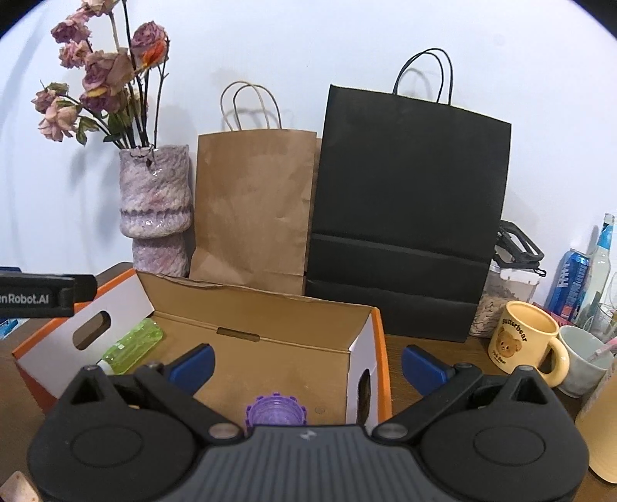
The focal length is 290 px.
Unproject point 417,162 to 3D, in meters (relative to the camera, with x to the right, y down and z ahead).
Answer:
(0.133, -0.143, 0.318)

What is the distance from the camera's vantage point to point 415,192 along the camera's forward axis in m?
0.331

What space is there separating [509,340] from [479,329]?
8.0 cm

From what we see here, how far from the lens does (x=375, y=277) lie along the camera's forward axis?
1.238 ft

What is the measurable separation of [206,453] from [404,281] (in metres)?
0.358

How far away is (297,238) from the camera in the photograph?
417mm

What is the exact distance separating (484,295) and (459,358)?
105mm

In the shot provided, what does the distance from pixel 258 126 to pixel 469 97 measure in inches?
14.28

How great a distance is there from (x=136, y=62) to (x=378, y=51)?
0.364 m

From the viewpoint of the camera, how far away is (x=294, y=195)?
403 mm

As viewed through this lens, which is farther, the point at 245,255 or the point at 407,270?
the point at 245,255

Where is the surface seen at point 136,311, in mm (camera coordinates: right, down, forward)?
(-235, 45, 336)

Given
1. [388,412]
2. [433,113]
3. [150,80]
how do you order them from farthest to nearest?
[150,80] → [433,113] → [388,412]

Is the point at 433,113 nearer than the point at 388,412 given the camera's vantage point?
No

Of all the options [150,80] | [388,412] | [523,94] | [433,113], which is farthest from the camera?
[150,80]

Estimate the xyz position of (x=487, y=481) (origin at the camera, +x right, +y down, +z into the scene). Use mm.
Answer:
(33, 37, 35)

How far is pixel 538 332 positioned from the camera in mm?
277

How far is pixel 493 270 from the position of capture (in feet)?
1.131

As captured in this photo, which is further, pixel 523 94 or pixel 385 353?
pixel 523 94

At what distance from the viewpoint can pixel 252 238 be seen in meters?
0.425

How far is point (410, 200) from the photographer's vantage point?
0.335 m

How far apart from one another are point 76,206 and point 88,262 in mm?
156

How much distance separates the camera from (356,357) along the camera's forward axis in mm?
312
